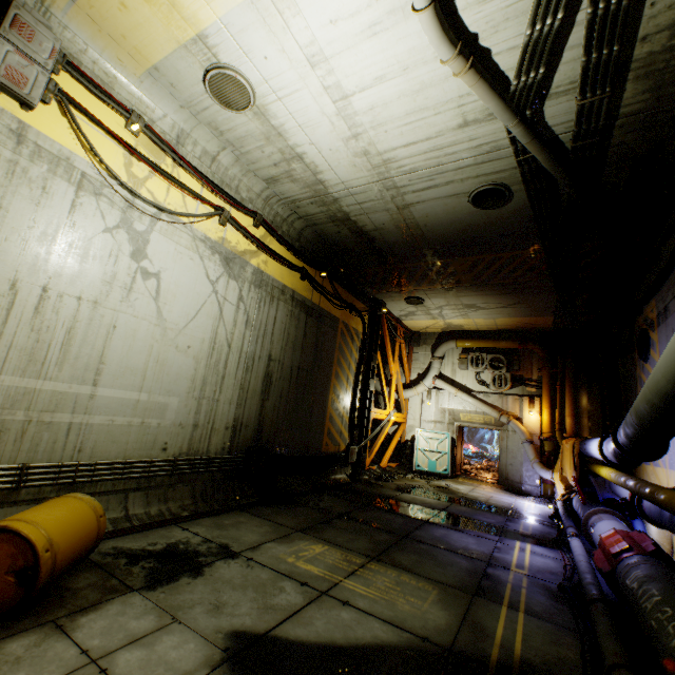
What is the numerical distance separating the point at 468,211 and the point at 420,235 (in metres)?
1.54

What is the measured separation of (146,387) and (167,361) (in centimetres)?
59

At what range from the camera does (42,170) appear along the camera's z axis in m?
4.69

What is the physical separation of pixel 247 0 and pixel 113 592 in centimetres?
721

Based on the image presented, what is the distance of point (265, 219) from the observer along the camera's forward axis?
8359 mm

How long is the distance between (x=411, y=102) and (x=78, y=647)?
25.1 ft

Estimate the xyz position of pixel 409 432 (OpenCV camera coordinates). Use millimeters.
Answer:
(3743, 4945, 17484)

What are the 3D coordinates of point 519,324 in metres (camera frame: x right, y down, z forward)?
(8.17, -0.59, 15.16)

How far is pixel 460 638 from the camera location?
3594 millimetres

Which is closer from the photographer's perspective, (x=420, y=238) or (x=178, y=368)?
(x=178, y=368)

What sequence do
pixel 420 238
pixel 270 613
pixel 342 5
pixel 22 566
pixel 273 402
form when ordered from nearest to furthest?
pixel 22 566 → pixel 270 613 → pixel 342 5 → pixel 273 402 → pixel 420 238

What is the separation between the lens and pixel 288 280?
366 inches

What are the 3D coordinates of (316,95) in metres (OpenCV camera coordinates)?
(-0.34, -3.98, 5.55)

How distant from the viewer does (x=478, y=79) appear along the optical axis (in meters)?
4.70

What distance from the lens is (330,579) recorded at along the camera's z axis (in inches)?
177

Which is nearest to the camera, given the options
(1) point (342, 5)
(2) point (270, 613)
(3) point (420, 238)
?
(2) point (270, 613)

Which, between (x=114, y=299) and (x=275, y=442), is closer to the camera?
(x=114, y=299)

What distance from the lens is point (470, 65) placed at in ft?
15.0

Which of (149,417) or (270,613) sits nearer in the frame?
(270,613)

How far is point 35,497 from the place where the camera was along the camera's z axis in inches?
182

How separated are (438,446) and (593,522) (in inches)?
346

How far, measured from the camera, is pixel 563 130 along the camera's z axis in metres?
5.57

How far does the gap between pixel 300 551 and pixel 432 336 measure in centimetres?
1454
